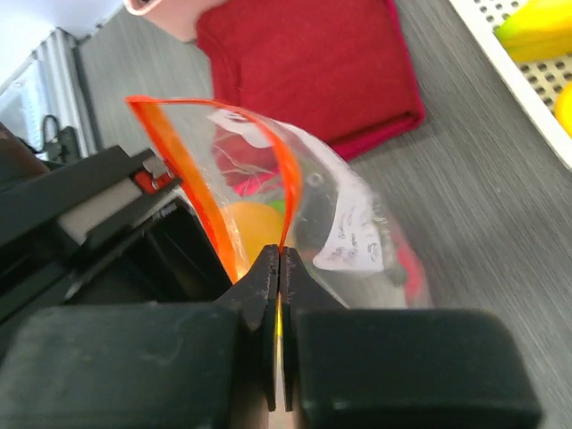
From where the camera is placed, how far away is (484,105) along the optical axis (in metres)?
0.317

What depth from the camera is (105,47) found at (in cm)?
57.2

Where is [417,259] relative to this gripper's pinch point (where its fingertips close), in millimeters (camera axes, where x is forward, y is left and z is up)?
(177, -125, -25)

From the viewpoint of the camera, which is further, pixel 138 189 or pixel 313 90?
pixel 313 90

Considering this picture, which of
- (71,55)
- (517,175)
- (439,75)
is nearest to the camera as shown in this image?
(517,175)

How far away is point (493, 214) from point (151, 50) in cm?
50.5

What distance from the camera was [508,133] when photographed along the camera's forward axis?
306mm

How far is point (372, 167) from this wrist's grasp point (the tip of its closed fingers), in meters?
0.234

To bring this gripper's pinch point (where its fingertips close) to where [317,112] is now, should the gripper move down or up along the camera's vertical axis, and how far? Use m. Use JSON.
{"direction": "up", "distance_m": 0.118}

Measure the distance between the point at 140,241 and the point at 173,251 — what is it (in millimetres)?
15

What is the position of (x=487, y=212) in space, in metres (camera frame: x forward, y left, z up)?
(0.307, -0.177, 0.002)

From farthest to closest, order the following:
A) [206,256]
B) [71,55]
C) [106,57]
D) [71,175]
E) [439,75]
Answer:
1. [71,55]
2. [106,57]
3. [439,75]
4. [206,256]
5. [71,175]

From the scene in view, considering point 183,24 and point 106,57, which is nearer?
point 183,24

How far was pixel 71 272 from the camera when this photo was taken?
0.102 metres

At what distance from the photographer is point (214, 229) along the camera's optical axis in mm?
151

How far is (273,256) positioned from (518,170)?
10.71 inches

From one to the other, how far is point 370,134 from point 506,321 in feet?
0.656

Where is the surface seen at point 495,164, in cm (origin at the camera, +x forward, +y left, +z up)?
(30.8, -18.5, 4.4)

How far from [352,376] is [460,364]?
0.010 meters

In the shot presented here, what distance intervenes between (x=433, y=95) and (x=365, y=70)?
7.2cm

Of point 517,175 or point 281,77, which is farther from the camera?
point 281,77

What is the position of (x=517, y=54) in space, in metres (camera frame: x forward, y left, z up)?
(0.275, -0.182, 0.127)

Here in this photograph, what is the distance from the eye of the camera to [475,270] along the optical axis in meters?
0.306

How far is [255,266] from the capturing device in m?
0.117

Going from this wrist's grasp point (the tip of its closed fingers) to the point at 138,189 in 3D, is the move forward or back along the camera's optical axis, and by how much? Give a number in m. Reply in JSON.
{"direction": "back", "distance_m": 0.033}

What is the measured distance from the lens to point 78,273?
0.338 ft

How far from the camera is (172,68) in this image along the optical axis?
496mm
